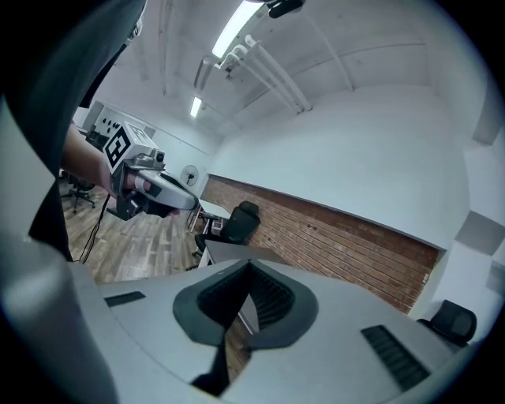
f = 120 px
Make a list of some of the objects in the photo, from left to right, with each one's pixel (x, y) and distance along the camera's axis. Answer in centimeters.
1. white standing fan: [189, 174], 373.0 cm
2. fluorescent ceiling light: [196, 102], 225.5 cm
3. white table: [218, 211], 204.9 cm
4. black office chair: [244, 218], 172.8 cm

